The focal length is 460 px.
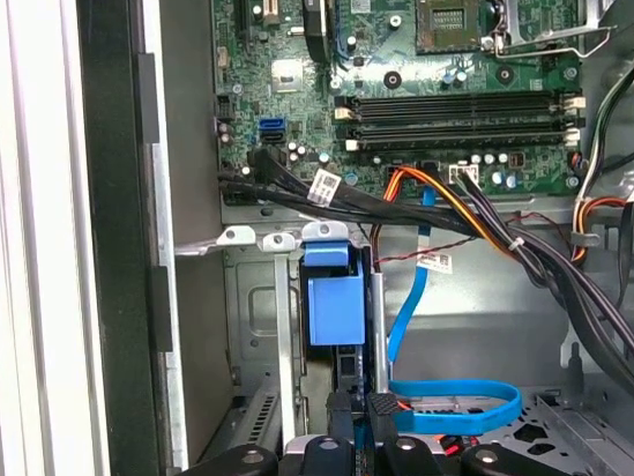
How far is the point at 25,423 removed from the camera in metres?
0.357

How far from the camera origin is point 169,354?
17.1 centimetres

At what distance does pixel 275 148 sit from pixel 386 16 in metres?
0.116

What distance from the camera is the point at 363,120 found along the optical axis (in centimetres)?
30.2

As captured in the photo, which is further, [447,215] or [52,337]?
[52,337]

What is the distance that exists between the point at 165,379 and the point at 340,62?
0.756 feet

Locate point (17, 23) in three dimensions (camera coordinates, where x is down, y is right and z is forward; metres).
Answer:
(-0.159, -0.221, 0.341)

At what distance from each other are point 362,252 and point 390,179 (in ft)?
0.345

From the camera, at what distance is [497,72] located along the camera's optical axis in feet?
0.989

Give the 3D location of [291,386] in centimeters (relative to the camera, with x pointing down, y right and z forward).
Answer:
(5.9, -1.0, 18.2)

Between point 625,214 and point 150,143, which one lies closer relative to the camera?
point 150,143

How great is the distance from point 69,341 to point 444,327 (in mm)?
282

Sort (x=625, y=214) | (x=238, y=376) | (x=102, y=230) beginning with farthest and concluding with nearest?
(x=238, y=376) → (x=625, y=214) → (x=102, y=230)

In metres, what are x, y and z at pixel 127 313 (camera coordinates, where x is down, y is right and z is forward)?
(0.027, -0.067, 0.164)

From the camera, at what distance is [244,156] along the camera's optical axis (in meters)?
0.314

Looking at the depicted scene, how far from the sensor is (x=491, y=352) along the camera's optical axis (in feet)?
1.085

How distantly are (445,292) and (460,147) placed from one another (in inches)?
4.11

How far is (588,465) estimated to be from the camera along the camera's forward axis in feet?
0.791

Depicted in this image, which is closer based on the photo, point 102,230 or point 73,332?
point 102,230

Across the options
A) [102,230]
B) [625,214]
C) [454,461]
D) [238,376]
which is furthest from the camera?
[238,376]

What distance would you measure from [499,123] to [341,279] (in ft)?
0.626

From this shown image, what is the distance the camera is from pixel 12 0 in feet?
1.118

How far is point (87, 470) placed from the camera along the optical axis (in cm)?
35.6
